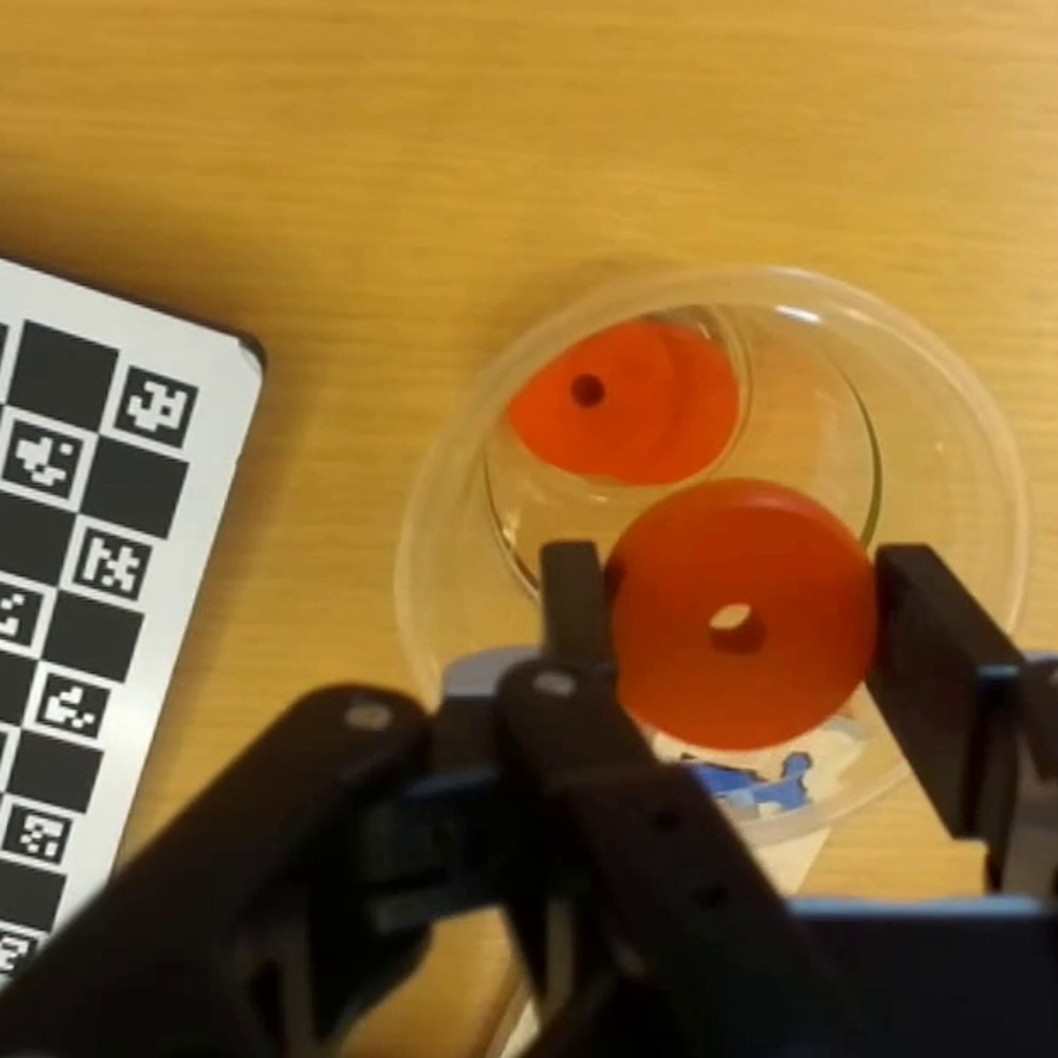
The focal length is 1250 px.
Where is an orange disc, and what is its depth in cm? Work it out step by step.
Location: (740, 575)
Edges: (733, 481), (753, 747)
Apparent span = √((753 − 733)² + (747 − 481)²) = 267 px
Physical span ≈ 3.7 cm
Distance from the camera = focal length × physical span ÷ apparent span = 1250 × 3.7 ÷ 267 = 17.3 cm
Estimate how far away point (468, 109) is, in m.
0.268
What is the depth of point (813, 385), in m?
0.291
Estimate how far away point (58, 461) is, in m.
0.270
